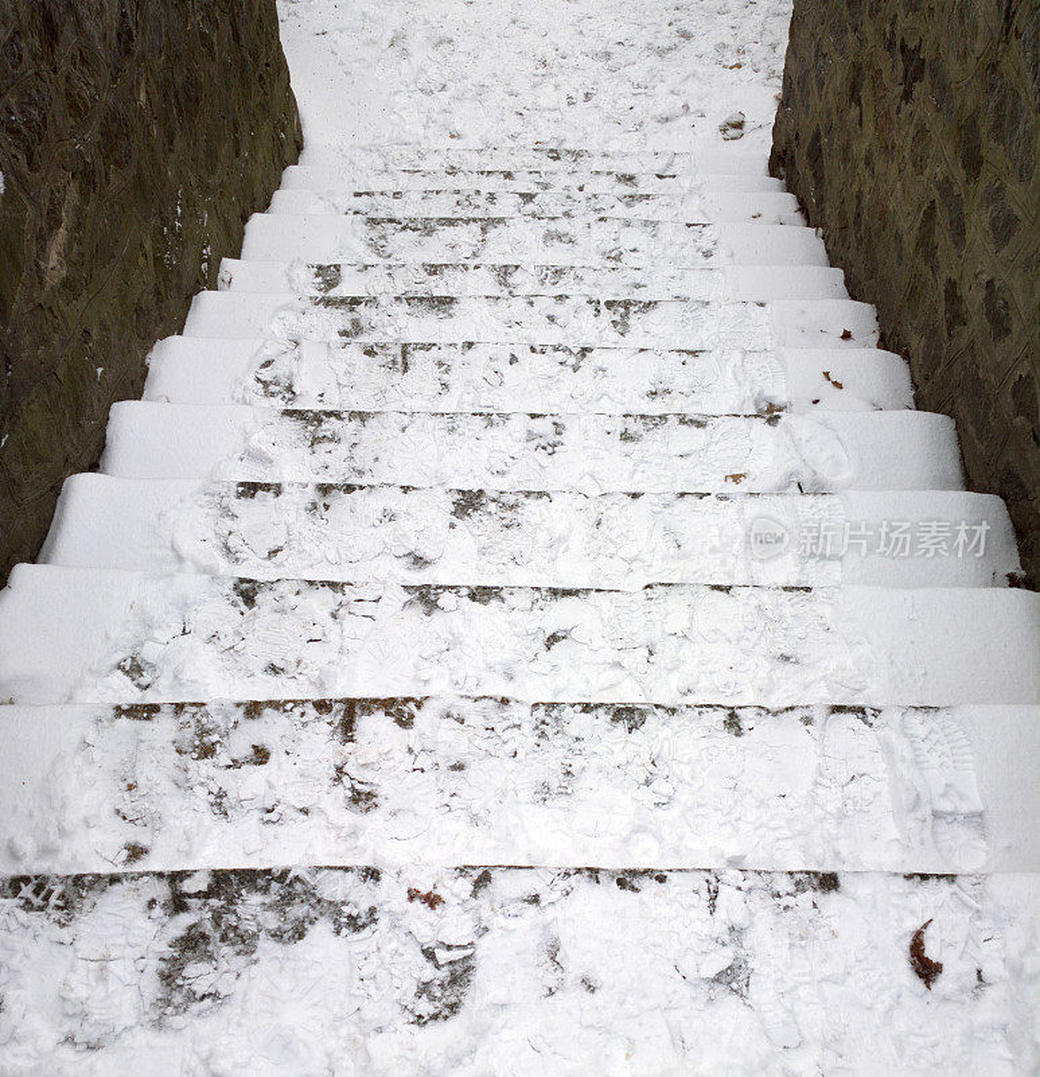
- closest between the brown leaf near (923, 957) and the point at (415, 548): The brown leaf near (923, 957)
- closest between the point at (159, 607) and the point at (972, 916): The point at (972, 916)
- Euclidean the point at (159, 607)–the brown leaf near (923, 957): 122 centimeters
- lens-to-point at (1025, 605) distance: 176 centimeters
